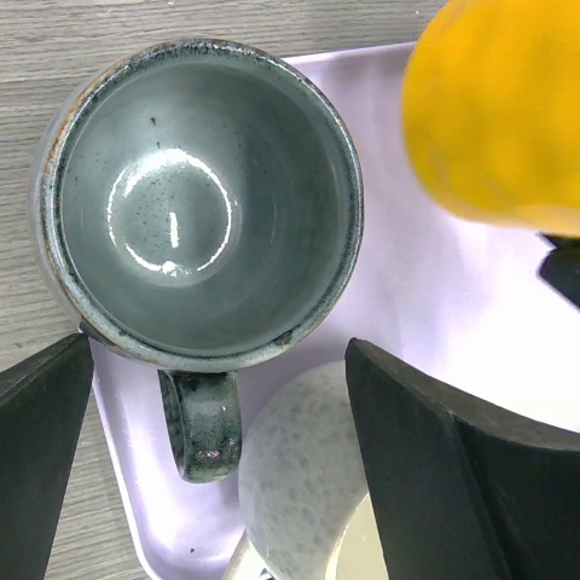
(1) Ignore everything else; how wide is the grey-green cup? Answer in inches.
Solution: 3.3 inches
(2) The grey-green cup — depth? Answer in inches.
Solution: 6.4 inches
